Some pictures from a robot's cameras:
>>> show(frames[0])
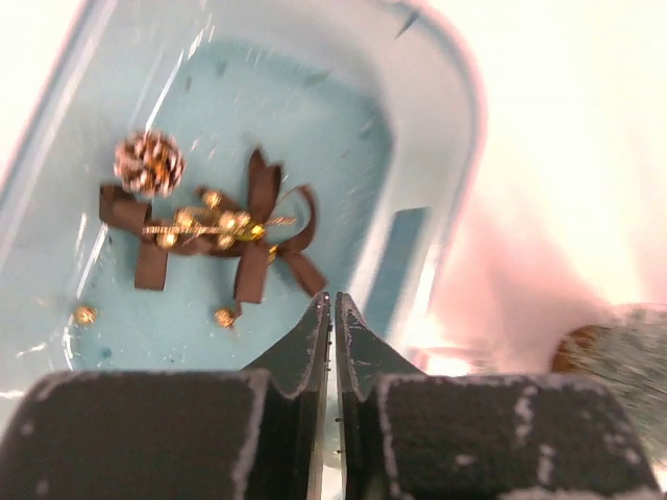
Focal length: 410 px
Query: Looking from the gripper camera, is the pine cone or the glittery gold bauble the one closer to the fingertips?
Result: the pine cone
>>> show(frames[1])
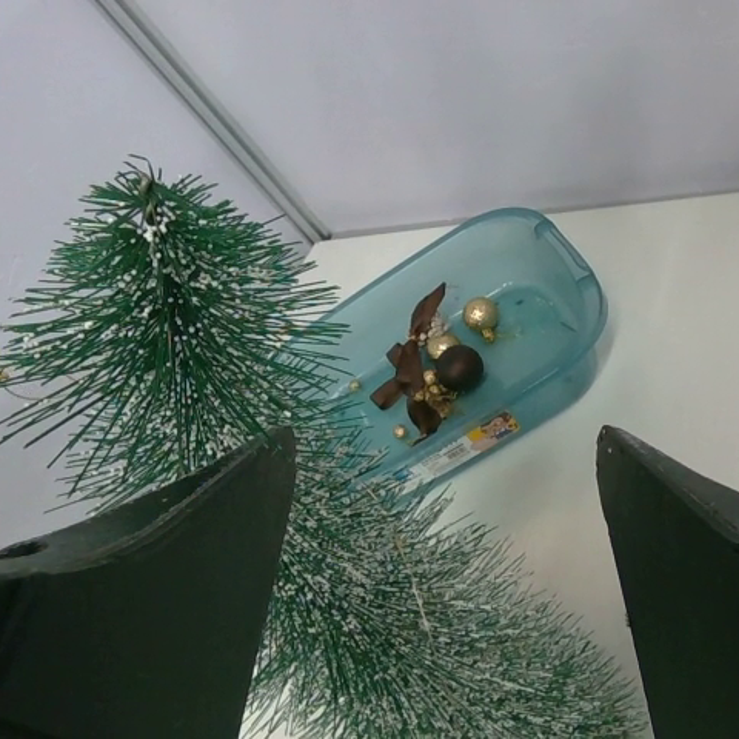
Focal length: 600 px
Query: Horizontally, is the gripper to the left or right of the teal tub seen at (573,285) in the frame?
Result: left
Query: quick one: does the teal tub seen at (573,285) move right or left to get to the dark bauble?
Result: left
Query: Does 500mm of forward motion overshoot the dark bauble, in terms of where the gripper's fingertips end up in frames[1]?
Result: yes
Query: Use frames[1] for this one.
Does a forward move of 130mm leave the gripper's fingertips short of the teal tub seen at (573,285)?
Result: yes
